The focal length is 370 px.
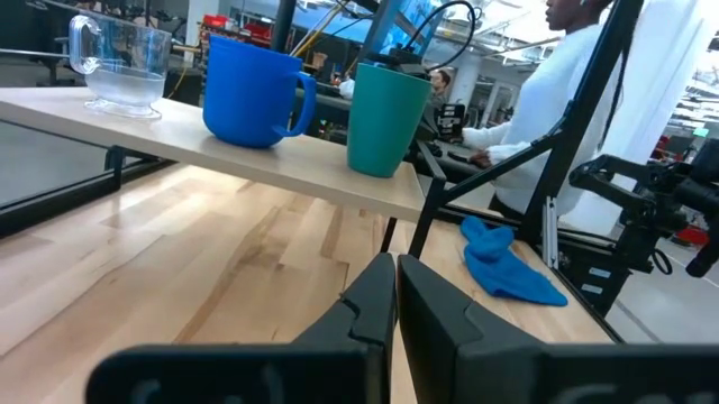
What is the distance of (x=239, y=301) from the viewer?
17.07 inches

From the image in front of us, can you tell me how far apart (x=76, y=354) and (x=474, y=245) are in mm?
762

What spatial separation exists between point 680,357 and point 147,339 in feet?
1.347

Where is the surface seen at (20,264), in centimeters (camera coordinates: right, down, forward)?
(-37.9, 6.5, 39.9)

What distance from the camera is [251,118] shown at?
346 millimetres

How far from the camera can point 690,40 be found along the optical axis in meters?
2.981

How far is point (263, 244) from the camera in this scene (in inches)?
22.21

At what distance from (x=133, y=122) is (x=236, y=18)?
4312mm

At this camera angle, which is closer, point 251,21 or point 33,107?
point 33,107

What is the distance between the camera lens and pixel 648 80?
3.152 metres

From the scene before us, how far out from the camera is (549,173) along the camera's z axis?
909 mm

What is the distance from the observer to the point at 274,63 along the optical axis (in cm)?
32.3

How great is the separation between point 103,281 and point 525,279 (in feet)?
2.374

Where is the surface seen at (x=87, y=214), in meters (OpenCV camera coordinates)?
(-0.394, 0.013, 0.515)

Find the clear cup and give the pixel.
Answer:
(118, 67)

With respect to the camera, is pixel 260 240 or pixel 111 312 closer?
pixel 111 312

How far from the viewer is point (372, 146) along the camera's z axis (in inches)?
14.70

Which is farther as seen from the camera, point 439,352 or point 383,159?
point 383,159
